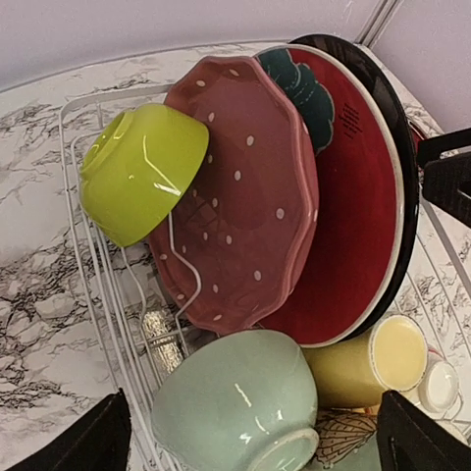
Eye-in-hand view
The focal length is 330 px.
- am I lined up on the black plate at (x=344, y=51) to within 50 mm
- no
- distance from camera to the black plate (mm)? Roughly is fine.
- Approximately 161 mm.
